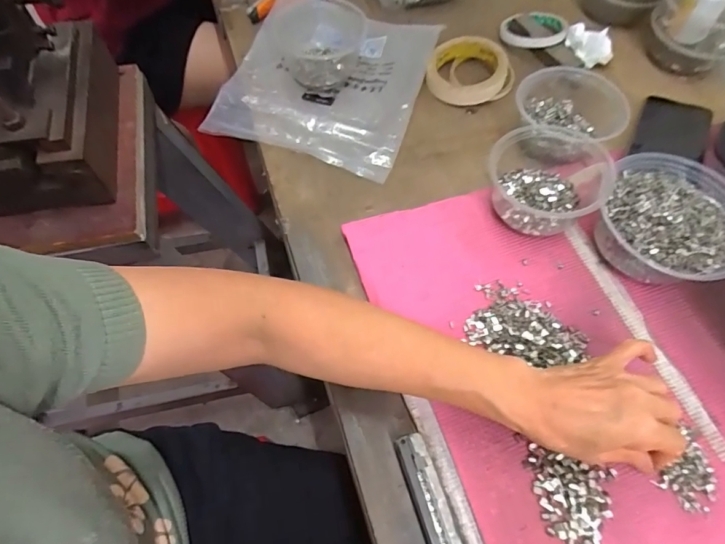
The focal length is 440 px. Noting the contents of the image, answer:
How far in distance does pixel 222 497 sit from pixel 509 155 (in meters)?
0.50

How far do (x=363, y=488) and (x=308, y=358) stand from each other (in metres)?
0.13

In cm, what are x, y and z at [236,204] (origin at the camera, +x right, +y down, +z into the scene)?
(-26.8, -14.3, 93.4)

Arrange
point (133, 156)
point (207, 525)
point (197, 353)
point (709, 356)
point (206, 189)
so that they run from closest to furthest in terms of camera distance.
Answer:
point (197, 353), point (709, 356), point (207, 525), point (133, 156), point (206, 189)

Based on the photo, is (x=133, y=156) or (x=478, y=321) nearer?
(x=478, y=321)

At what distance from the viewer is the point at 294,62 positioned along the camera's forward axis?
57.4 cm

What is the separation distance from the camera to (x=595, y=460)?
32.6cm

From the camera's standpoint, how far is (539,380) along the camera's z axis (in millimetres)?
330

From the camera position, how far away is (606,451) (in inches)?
12.50

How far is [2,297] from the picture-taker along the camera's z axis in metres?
0.20

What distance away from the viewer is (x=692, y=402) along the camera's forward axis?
38.5cm

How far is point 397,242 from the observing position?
1.496 feet

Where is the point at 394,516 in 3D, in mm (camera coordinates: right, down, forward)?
(26, 197, 347)

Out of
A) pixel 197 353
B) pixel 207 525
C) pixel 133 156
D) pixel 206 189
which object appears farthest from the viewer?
pixel 206 189

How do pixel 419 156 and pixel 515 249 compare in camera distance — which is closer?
pixel 515 249

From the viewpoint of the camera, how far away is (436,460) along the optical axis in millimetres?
357

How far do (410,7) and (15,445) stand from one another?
2.263 ft

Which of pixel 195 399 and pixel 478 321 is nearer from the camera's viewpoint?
pixel 478 321

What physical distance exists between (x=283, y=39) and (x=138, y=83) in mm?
220

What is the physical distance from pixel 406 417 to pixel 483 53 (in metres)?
0.47

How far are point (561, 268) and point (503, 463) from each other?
0.20 meters

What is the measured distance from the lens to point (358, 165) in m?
0.52

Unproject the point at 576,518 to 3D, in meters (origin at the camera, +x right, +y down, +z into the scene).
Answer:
(0.163, 0.189, 0.335)
